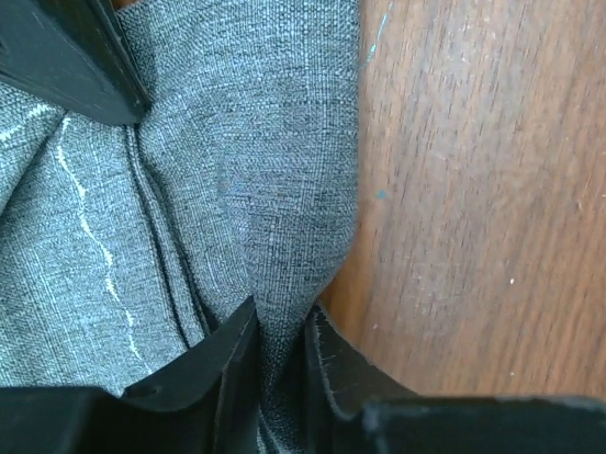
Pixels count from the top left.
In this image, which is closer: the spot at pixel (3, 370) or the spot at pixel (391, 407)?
The spot at pixel (391, 407).

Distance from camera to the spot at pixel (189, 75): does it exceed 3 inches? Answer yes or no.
Yes.

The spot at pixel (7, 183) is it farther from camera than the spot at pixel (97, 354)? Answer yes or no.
No.

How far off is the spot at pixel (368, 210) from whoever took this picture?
5.6 inches.

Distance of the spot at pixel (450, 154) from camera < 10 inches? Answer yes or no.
Yes.

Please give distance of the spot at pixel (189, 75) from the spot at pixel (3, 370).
4.8 inches.

